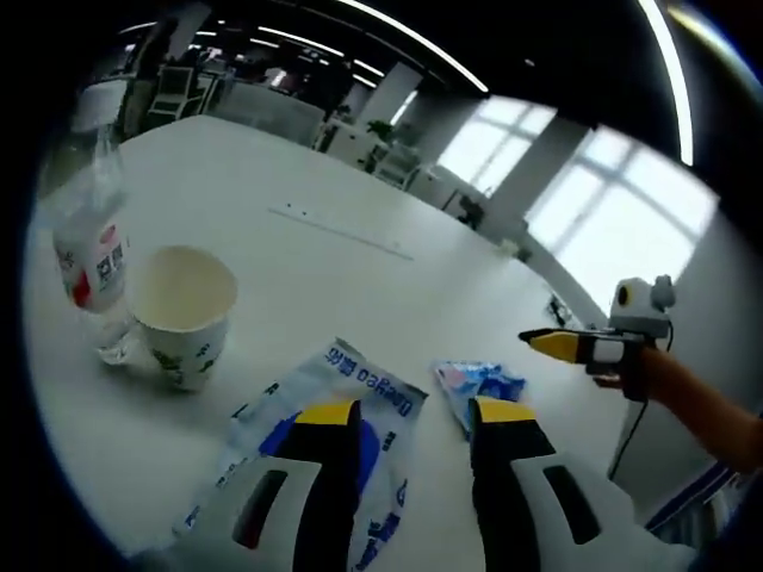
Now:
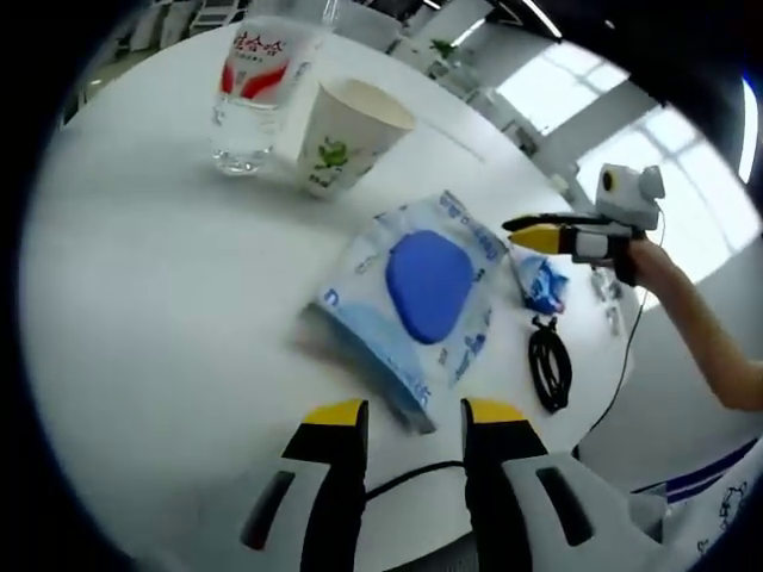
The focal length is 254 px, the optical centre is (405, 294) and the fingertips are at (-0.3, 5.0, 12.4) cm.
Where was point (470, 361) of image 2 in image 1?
[378, 550]
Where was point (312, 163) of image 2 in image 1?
[159, 364]
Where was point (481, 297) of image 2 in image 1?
[390, 469]
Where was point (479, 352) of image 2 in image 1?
[392, 534]
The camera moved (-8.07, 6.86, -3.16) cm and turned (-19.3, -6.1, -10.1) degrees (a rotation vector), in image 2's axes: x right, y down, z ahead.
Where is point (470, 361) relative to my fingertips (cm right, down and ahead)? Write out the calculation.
Same point in image 1: (378, 550)
Lens distortion: too large to triangulate
Depth by eye ≈ 18.7 cm
Right of the camera ≈ 5.0 cm
Down from the camera ≈ 5.2 cm
From the fingertips = (right, down, depth) - fingertips = (5.0, 5.2, 18.7) - (-0.3, 5.0, 12.4) = (5.3, 0.2, 6.3) cm
If I closed now, would that point be between the fingertips? no
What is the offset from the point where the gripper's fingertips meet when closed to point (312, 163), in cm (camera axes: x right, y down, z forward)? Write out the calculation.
Same point in image 1: (159, 364)
Lens distortion: too large to triangulate
Depth by eye ≈ 14.6 cm
Right of the camera ≈ -6.3 cm
Down from the camera ≈ -8.8 cm
From the fingertips = (right, down, depth) - fingertips = (-6.3, -8.8, 14.6) - (-0.3, 5.0, 12.4) = (-6.0, -13.8, 2.2) cm
If I closed now, would that point be between the fingertips? no
